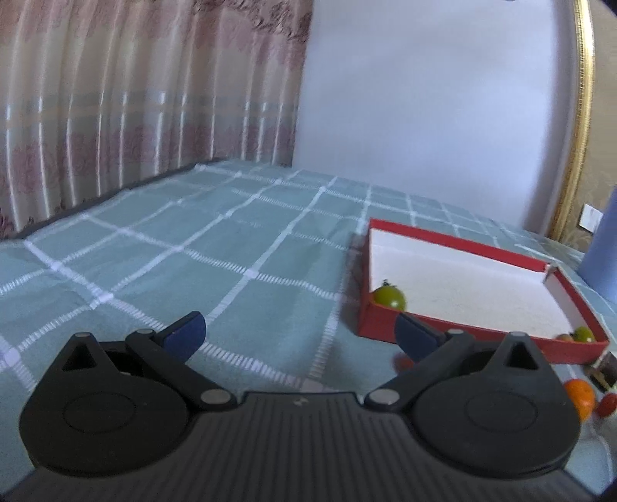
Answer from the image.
Q1. how far past point x=329, y=397 is point x=538, y=229, depth-wise
A: 1.629 m
B: 0.824 m
A1. B

Q2. how far past point x=89, y=103 is point x=373, y=63, depth-wise
A: 1.023 m
B: 0.486 m
A2. B

Q3. how far past point x=176, y=236 is point x=471, y=83, depth-wise
A: 0.544 m
B: 0.091 m
C: 0.299 m
D: 0.165 m
A3. A

Q4. What's the distance to point x=371, y=133 from the camera position?
A: 1.143 m
B: 2.171 m
A4. A

Q5. how far point x=371, y=133 from point x=89, y=103
A: 1.061 m
B: 0.270 m
C: 0.535 m
D: 0.136 m
A5. A

